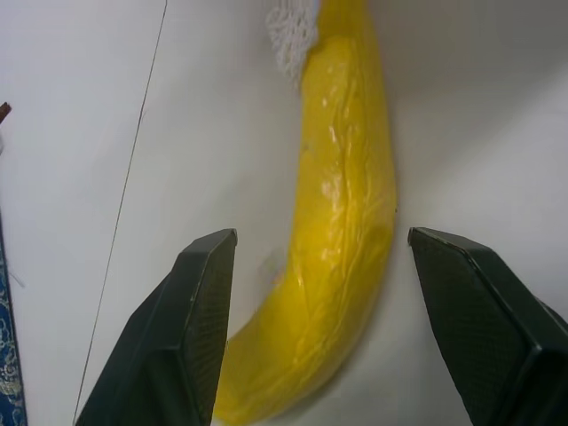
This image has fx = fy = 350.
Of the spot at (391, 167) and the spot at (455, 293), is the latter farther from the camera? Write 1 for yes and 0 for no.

0

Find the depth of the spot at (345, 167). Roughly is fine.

9 centimeters.

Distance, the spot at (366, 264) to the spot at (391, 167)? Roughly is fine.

3 centimeters.

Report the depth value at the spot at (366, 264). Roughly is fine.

9 centimeters.

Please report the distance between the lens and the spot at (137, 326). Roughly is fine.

6 centimeters.

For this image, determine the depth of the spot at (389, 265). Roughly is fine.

10 centimeters.

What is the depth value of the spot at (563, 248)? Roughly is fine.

8 centimeters.

